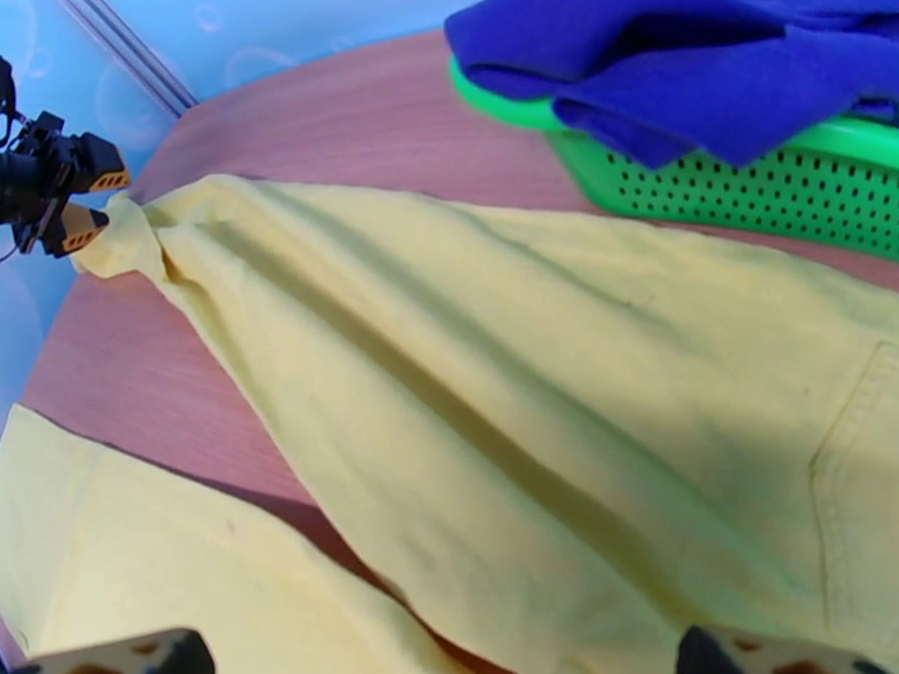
Question: With x growing to the right, is centre_x minus the cloth at 591,437's x less than zero?
Answer: yes

Question: If the hand sits mid-frame, which side of it, right or left, has less room to spare because of the basket at 857,185?
Answer: right

